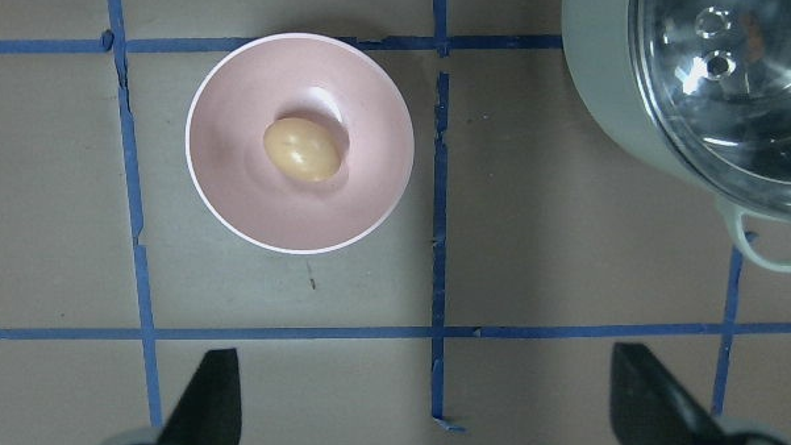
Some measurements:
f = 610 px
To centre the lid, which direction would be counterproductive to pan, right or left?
left
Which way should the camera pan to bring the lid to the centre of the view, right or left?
right
